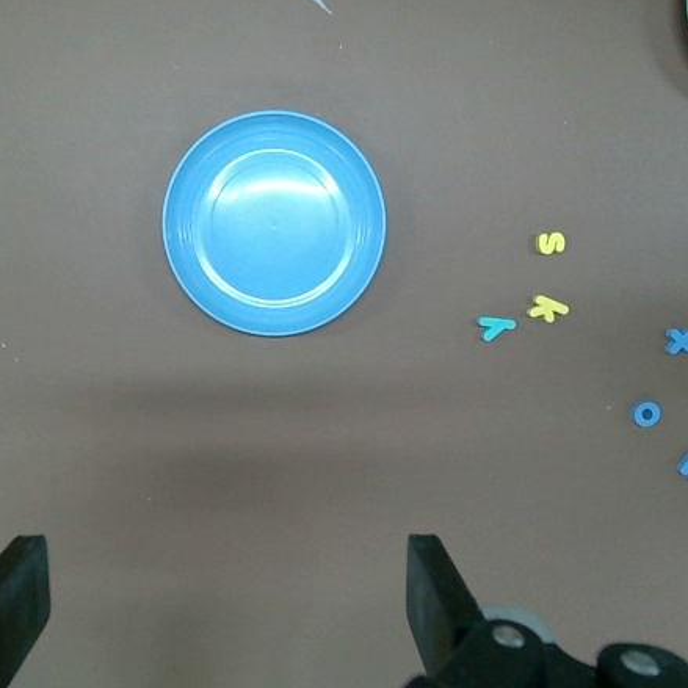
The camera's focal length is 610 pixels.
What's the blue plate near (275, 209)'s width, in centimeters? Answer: 19.6
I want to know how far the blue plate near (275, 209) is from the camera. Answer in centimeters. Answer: 55.2
